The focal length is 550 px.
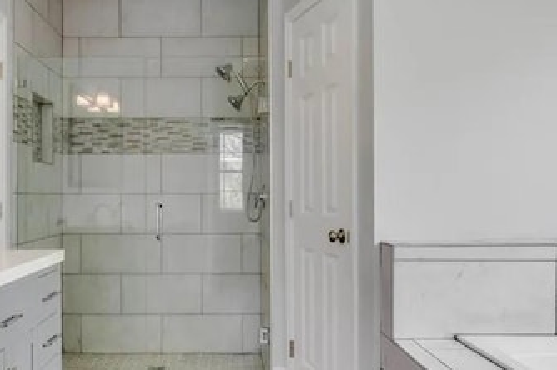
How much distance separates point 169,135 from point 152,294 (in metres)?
1.05

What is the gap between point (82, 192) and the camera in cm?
342

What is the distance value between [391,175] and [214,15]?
219 cm

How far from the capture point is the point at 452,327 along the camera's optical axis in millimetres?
2026

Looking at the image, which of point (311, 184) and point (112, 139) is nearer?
point (311, 184)

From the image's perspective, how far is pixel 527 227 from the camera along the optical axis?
7.36 feet

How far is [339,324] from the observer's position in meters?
2.45

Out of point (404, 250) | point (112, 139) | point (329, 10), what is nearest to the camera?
point (404, 250)

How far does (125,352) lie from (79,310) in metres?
0.41

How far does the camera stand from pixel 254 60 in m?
3.45

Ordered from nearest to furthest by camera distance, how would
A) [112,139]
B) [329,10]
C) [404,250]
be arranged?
[404,250] → [329,10] → [112,139]

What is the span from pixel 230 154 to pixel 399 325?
184cm

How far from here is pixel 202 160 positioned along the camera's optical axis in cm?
357

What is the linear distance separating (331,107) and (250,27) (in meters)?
1.59

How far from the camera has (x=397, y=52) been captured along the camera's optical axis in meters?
2.17

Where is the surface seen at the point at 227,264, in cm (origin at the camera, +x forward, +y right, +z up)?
(365, -35, -53)

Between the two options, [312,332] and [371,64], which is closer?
[371,64]

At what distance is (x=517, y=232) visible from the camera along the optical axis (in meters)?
2.24

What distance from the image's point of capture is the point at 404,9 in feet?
7.14

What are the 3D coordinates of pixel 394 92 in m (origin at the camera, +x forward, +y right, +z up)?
(2.16, 0.44, 0.35)

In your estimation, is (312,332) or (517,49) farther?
(312,332)

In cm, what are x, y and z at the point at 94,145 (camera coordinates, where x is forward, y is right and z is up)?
(342, -119, 25)

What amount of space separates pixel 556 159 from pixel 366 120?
753mm
